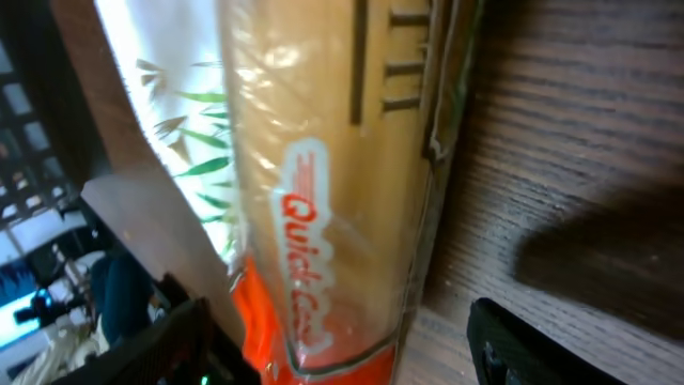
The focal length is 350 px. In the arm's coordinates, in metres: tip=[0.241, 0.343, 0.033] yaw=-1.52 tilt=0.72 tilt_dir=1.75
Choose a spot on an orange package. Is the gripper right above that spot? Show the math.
Orange package: pixel (347, 67)
Going straight down, the gripper lands at: (338, 318)
Gap right in the picture ~ 0.012 m
Gap up in the picture ~ 0.067 m
Picture right, in the arm's axes = (cos(yaw), sin(yaw)) = (cos(-1.52), sin(-1.52)) = (0.051, -0.999)
Picture up, in the arm's axes = (-sin(yaw), cos(yaw)) = (0.999, 0.051)
Move = gap right * picture right + gap up * picture up = 0.012 * (0.051, -0.999) + 0.067 * (0.999, 0.051) = (0.068, -0.009) m
New position = tip + move = (0.241, 0.343) + (0.068, -0.009) = (0.309, 0.334) m
Distance to move = sqrt(0.068**2 + (-0.009)**2) = 0.069 m
Lined up (within 0.02 m)? 0.069 >= 0.02, so no
